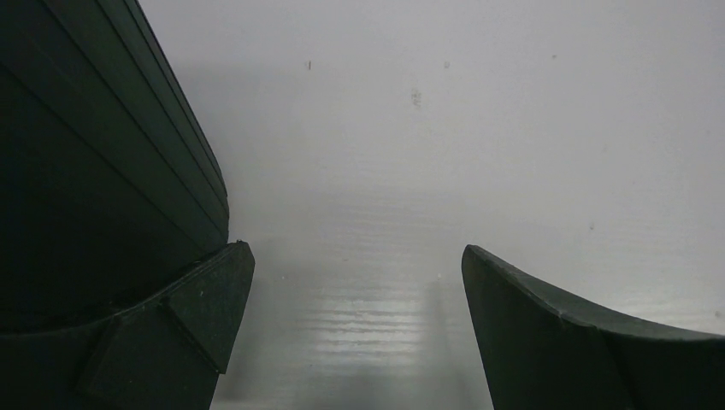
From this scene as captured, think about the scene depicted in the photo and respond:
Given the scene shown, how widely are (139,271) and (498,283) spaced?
109 mm

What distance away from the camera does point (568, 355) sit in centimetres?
6.8

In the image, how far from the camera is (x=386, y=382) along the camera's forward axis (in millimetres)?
170

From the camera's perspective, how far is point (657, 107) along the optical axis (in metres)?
0.24

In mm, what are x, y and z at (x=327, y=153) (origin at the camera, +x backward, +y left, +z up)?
(-219, 24, 33)

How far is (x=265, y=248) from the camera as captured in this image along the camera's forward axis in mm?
195

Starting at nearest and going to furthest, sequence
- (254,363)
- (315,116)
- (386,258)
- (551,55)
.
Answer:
1. (254,363)
2. (386,258)
3. (315,116)
4. (551,55)

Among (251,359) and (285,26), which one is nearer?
(251,359)

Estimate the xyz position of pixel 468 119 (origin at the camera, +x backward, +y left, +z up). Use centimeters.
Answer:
(-23.1, -6.3, 5.6)

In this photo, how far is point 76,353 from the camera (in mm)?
61

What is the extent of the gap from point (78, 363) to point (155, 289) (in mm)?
32

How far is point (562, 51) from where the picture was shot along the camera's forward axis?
256 millimetres

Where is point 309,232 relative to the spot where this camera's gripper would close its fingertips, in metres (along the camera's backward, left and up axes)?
(-0.050, 0.027, 0.004)

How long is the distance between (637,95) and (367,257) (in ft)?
0.69

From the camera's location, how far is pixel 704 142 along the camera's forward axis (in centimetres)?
22.7

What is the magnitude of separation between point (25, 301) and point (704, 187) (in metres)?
0.30

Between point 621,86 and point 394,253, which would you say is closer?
point 394,253

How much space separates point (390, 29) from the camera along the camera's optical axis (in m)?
0.26

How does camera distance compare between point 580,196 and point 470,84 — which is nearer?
point 580,196

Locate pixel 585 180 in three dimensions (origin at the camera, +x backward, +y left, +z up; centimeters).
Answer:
(-21.4, -12.7, 1.7)

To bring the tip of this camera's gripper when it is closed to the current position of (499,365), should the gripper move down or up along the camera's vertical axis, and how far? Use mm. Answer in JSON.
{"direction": "down", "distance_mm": 28}

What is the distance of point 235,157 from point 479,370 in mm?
173

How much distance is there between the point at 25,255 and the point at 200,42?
223mm

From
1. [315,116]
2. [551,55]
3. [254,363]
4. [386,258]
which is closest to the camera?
[254,363]

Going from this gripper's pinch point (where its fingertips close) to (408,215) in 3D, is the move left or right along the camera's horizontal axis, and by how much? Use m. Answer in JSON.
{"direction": "right", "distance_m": 0.027}

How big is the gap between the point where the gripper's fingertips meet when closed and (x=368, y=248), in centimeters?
4.7

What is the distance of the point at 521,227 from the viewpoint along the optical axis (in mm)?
202
